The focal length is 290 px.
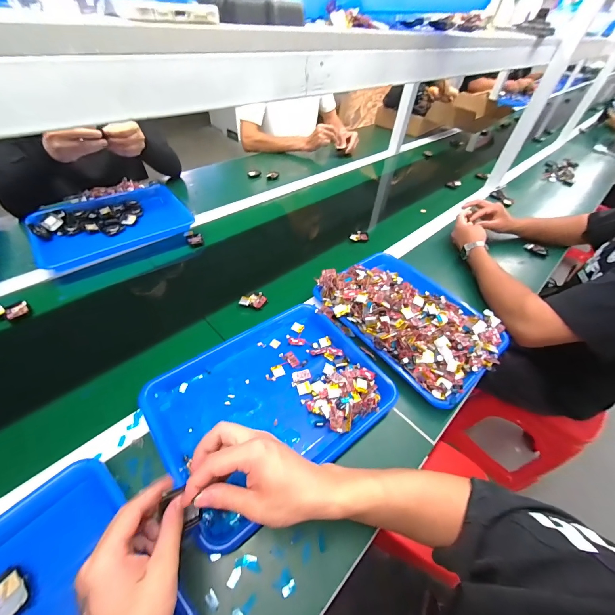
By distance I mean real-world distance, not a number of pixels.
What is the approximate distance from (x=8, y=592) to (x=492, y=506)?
0.49 meters

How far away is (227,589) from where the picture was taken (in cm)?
31.1

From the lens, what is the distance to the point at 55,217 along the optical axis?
668 mm

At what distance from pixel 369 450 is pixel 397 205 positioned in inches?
55.94

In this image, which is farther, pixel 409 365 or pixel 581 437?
pixel 581 437

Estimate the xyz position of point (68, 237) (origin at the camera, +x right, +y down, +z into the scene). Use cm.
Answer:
(-52.8, -15.4, 63.1)

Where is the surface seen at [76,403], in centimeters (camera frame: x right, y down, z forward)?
(-33.9, 14.1, 41.9)

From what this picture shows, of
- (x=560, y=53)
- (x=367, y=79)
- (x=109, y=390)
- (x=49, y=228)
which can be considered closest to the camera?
(x=367, y=79)

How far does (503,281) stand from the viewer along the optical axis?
601mm

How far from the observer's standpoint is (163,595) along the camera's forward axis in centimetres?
22.8

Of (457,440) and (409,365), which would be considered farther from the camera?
(457,440)

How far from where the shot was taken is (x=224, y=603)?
0.999 ft

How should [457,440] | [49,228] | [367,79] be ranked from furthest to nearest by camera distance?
[457,440] > [49,228] > [367,79]

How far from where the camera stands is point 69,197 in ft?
2.56

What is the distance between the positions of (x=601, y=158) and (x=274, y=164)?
1.56 m

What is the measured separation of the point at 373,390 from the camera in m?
0.46

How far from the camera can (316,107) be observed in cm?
120.5

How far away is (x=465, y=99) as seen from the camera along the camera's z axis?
142.0cm

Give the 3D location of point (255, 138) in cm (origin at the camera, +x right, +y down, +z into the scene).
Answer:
(-19.5, -63.8, 107.4)

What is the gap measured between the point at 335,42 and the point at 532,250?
75.6 centimetres

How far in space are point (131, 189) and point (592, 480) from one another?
1942 mm

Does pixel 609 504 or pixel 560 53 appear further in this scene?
pixel 609 504

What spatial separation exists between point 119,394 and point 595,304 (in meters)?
0.82
